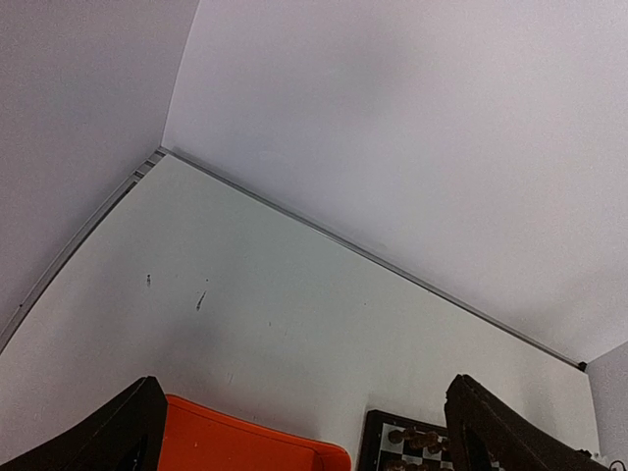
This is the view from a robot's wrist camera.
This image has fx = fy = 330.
Find the depth of the spot at (359, 78). Measure in cm. Answer: About 36.3 cm.
What's the camera depth reading for the spot at (261, 210) in cm? Answer: I'd say 47.7 cm.
Is the spot at (496, 194) more remote from the camera than the spot at (252, 335)? Answer yes or no. Answer: Yes.
How far are the spot at (81, 409) and the spot at (261, 210) from each other in cm? Answer: It's about 34.5 cm.
Answer this for the image: the spot at (478, 231) closer to the camera than the spot at (81, 409)? Answer yes or no. Answer: No.
Camera-to-spot at (444, 172) range in cm? Answer: 41.8 cm, roughly.
What is the true 3D distance from the spot at (478, 231) to the spot at (496, 194) in cm? Answer: I'd say 7.0 cm.
